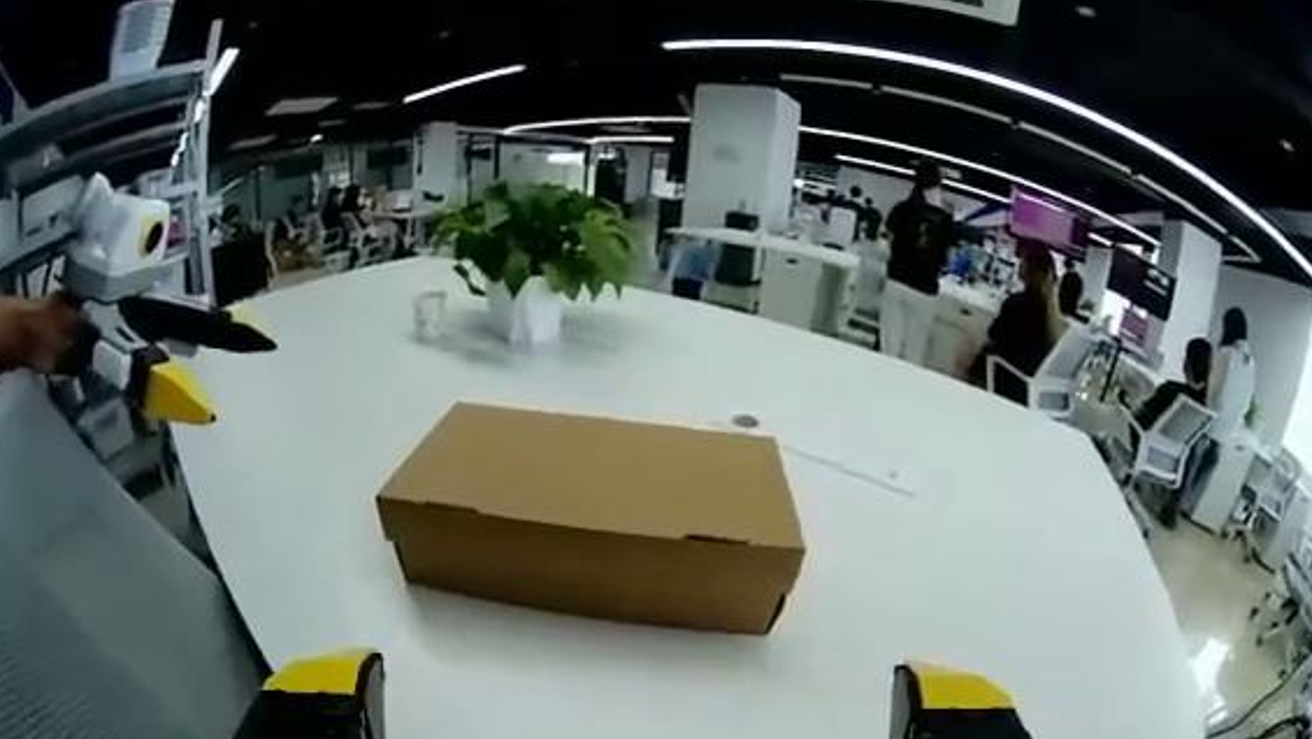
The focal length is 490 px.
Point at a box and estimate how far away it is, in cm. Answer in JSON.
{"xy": [572, 514], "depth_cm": 31.4}
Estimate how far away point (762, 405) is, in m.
0.709
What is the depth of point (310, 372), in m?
0.715
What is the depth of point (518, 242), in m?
0.748
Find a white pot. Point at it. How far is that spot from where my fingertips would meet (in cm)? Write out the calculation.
Where the fingertips would meet: pixel (675, 633), depth ≈ 12.8 cm
White pot: pixel (525, 317), depth ≈ 84.9 cm
Ahead = object depth - fingertip depth = 84.9 - 12.8 = 72.1 cm
Right of the fingertips ≈ -20.6 cm
Down from the fingertips ≈ -26.4 cm
Total distance = √(ahead² + right² + down²) = √(72.1² + (-20.6)² + (-26.4)²) = 79.5 cm
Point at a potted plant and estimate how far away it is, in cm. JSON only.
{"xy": [546, 242], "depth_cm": 76.3}
